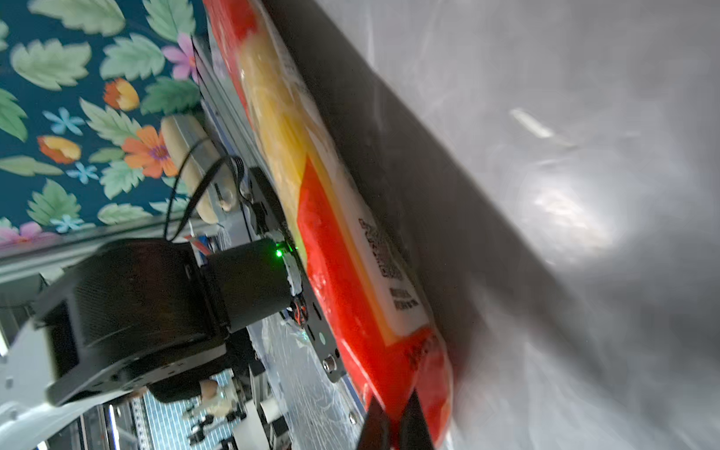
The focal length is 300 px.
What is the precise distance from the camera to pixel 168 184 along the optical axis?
1.760ft

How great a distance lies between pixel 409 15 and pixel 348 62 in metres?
0.04

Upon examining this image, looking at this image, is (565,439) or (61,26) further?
(61,26)

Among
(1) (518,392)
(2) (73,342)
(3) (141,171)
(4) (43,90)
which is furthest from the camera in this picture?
(3) (141,171)

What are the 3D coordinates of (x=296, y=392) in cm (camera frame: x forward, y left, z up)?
(43.4, 8.7, -22.6)

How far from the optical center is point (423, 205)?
0.394ft

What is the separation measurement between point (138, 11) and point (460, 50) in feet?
1.43

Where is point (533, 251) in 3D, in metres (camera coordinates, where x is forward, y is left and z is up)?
(0.085, -0.054, -0.008)

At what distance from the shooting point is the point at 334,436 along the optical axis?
322 mm

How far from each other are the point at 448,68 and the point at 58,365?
0.25 meters

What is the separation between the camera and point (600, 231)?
70 mm

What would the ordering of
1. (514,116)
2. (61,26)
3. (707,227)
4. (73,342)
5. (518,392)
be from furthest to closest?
(61,26) > (73,342) > (518,392) > (514,116) > (707,227)

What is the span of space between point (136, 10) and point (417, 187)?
42.9 cm

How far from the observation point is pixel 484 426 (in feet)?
0.41

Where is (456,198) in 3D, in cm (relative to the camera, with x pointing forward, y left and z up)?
(10.5, -3.6, 0.9)

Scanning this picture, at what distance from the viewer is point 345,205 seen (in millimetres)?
111

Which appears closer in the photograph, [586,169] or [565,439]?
[586,169]

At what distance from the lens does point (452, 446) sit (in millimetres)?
147

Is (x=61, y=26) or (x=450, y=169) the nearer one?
(x=450, y=169)

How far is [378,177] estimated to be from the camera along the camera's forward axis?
142mm

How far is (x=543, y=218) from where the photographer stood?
81 millimetres

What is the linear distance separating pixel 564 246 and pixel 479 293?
3.7 centimetres

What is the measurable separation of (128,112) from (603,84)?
0.53 metres
